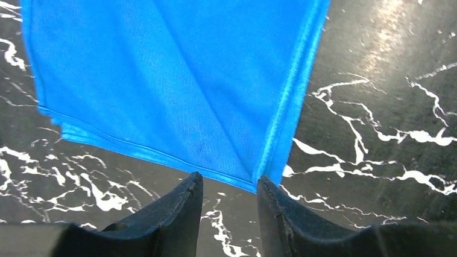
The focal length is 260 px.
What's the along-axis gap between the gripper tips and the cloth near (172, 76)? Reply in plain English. About 109 mm along the axis.
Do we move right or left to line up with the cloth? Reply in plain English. Left, I think.
